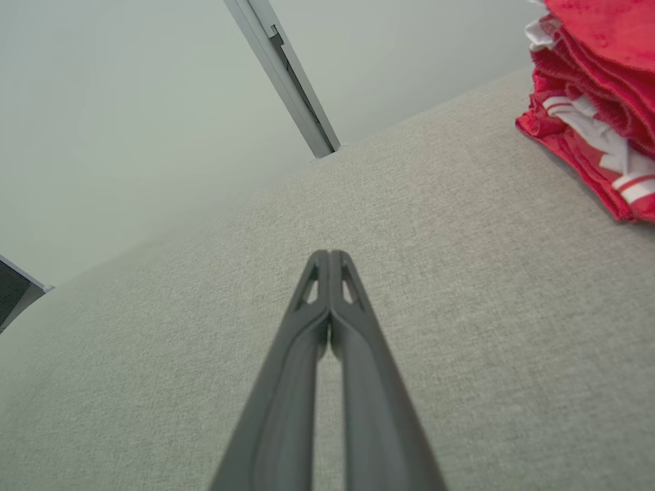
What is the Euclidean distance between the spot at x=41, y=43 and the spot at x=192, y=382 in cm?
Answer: It comes to 74.3 centimeters.
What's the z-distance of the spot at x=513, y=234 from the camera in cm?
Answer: Its depth is about 19.9 centimeters.
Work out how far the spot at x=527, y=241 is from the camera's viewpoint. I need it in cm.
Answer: Depth: 19.2 centimeters.
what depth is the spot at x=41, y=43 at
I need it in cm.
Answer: The depth is 60.1 centimeters.
